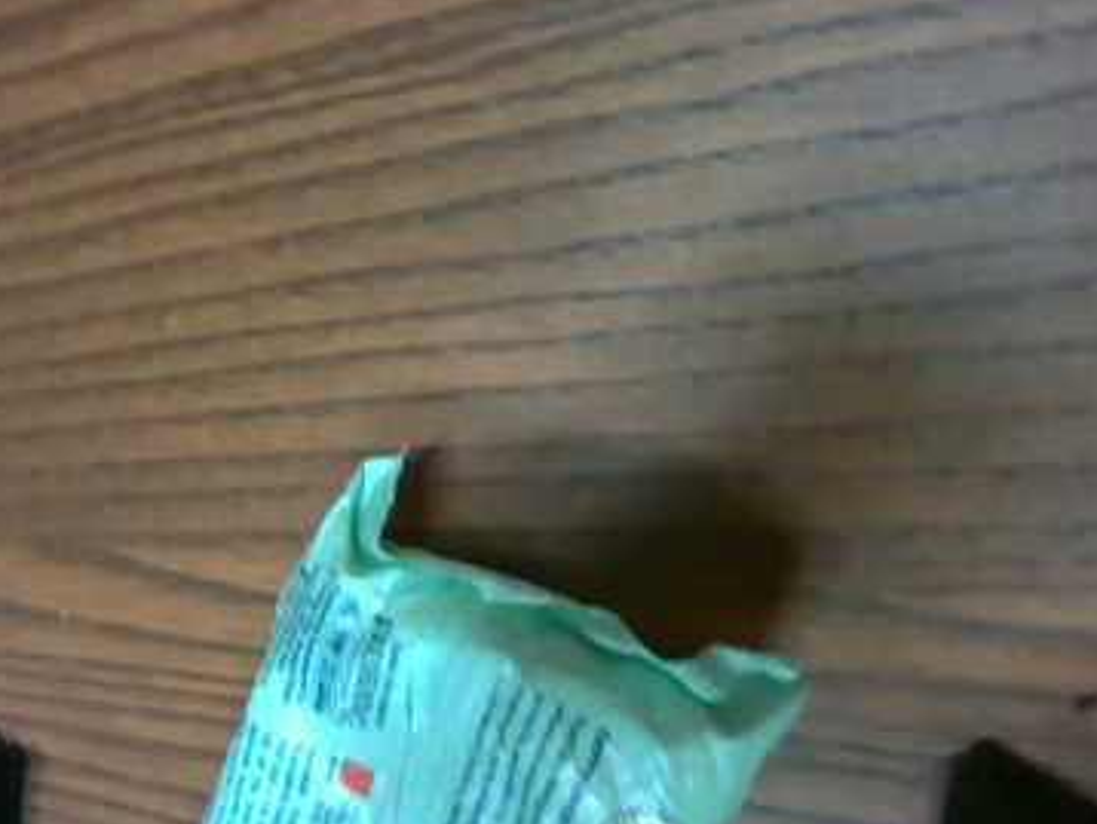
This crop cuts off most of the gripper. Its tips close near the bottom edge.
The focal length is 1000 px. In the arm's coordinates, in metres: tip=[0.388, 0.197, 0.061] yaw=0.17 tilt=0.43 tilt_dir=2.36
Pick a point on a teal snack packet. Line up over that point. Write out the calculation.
Teal snack packet: pixel (491, 773)
Where the gripper would land: (583, 670)
Error right in the image ≈ -0.012 m
Error up in the image ≈ -0.014 m
Image right, in the arm's axes = (cos(yaw), sin(yaw)) = (cos(0.17), sin(0.17)) = (0.986, 0.169)
Image up, in the arm's axes = (-sin(yaw), cos(yaw)) = (-0.169, 0.986)
Move = error right * image right + error up * image up = -0.012 * (0.986, 0.169) + (-0.014) * (-0.169, 0.986) = (-0.009, -0.016) m
New position = tip + move = (0.388, 0.197) + (-0.009, -0.016) = (0.379, 0.181) m
Distance to move = sqrt((-0.009)^2 + (-0.016)^2) = 0.018 m
Lined up already (within 0.02 m)? 0.018 < 0.02, so yes
